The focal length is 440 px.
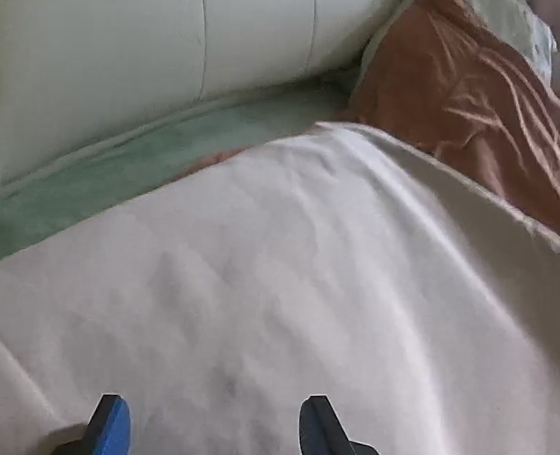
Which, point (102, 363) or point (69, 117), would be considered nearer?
point (102, 363)

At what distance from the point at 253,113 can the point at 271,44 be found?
0.336ft

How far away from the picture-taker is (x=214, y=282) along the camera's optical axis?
182mm

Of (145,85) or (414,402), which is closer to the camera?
(414,402)

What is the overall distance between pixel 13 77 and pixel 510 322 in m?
0.379

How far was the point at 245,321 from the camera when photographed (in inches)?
6.69

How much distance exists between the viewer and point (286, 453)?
0.133 metres

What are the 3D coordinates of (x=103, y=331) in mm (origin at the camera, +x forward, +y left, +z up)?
(154, 68, -39)

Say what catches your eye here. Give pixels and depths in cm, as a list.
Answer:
- cream garment [279,311]: 17.6 cm

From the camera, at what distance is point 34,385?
13.1cm

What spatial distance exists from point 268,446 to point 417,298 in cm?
10.4

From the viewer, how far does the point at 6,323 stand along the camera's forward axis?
5.63 inches

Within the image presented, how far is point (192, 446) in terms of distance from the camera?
0.129 metres

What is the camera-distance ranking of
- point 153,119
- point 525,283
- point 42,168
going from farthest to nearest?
point 153,119 > point 42,168 > point 525,283

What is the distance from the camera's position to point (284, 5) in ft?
1.626

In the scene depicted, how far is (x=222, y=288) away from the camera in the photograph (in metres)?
0.181

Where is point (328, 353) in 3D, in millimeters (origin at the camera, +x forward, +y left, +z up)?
(166, -20, -49)

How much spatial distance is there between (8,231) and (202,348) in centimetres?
27.2
